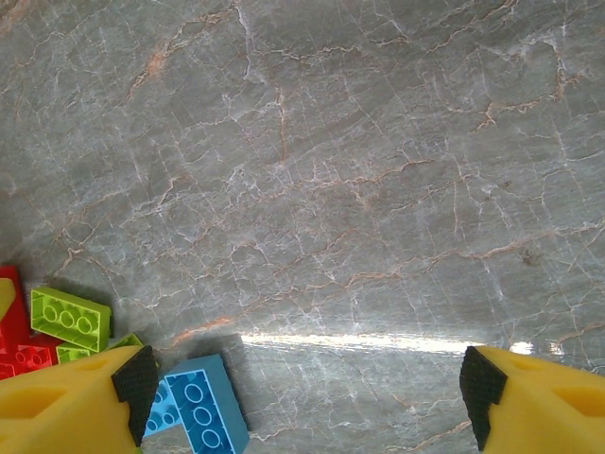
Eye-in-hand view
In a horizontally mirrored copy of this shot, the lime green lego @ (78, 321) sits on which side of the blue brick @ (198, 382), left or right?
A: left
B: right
B
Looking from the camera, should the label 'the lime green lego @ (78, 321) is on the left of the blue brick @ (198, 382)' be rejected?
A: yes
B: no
B
